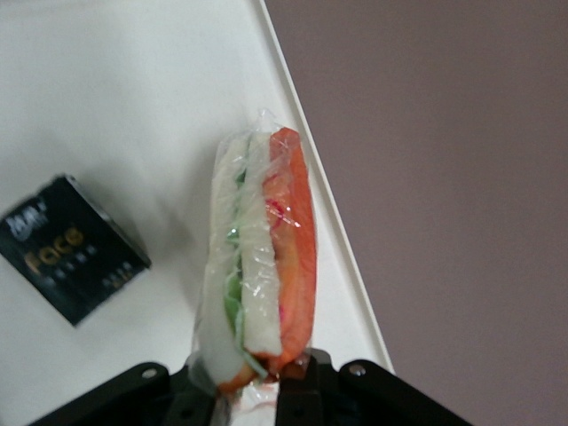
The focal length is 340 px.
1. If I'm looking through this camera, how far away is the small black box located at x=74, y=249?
19.3 centimeters.
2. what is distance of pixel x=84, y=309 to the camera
19.7 centimeters.
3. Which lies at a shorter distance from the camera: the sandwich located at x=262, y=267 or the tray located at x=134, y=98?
The sandwich.
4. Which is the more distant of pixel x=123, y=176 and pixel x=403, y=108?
Pixel x=403, y=108.
